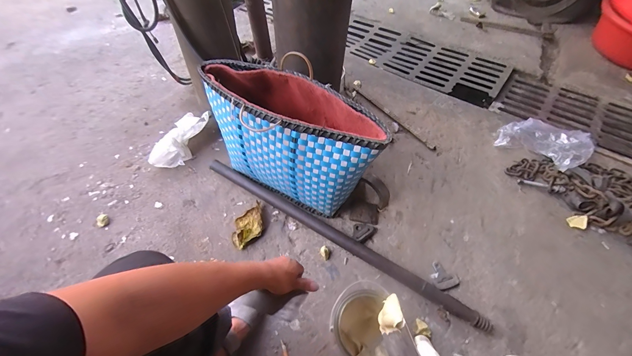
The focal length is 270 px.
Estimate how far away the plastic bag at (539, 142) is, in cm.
105.4
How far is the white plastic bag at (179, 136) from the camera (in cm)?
109.7
